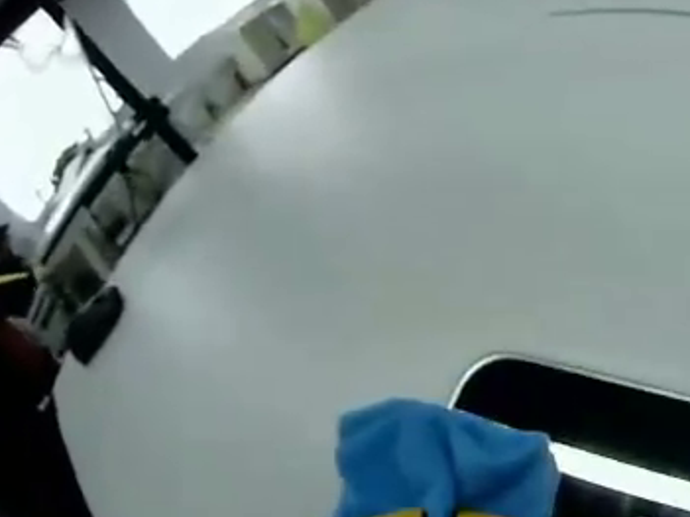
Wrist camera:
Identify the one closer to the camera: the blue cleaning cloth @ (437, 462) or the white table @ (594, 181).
the blue cleaning cloth
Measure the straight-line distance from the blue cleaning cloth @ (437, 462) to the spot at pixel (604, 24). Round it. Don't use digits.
fifteen inches
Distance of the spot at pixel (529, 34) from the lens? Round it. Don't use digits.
twelve inches
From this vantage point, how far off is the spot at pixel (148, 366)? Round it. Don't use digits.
twelve inches
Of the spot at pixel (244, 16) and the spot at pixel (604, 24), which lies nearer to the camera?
the spot at pixel (604, 24)
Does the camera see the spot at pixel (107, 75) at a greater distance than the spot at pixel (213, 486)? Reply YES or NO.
YES
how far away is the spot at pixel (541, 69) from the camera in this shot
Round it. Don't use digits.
ten inches
